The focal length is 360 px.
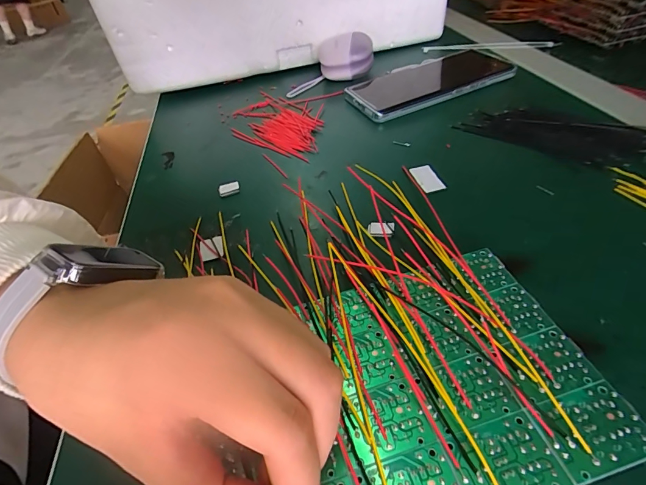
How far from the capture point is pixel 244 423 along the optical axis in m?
0.10

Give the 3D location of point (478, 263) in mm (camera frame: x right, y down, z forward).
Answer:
(79, 10, 187)

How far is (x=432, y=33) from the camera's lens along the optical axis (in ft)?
1.44

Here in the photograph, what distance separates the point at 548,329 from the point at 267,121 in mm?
285

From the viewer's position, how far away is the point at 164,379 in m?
0.10

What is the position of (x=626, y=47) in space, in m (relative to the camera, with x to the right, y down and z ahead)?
(0.324, -0.209, 0.388)

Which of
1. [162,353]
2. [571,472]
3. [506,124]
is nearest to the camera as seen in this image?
[162,353]

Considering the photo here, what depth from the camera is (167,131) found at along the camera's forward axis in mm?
431

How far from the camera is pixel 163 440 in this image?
0.370 feet

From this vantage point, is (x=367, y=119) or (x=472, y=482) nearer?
(x=472, y=482)

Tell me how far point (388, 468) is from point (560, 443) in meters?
0.06

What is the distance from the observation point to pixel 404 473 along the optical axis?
129mm

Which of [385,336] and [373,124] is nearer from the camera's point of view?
[385,336]

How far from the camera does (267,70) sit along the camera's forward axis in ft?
1.42

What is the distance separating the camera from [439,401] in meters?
0.14

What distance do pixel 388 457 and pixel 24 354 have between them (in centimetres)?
12.9

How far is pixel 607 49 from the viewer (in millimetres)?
391

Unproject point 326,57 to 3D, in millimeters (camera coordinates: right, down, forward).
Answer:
(3, -202, 391)

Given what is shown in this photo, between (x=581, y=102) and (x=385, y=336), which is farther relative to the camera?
(x=581, y=102)

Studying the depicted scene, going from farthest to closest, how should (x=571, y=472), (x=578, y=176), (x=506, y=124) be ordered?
(x=506, y=124), (x=578, y=176), (x=571, y=472)

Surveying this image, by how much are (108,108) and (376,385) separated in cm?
272.8

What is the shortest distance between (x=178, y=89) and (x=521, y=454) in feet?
1.49

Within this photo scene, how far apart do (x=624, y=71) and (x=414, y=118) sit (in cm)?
27.0
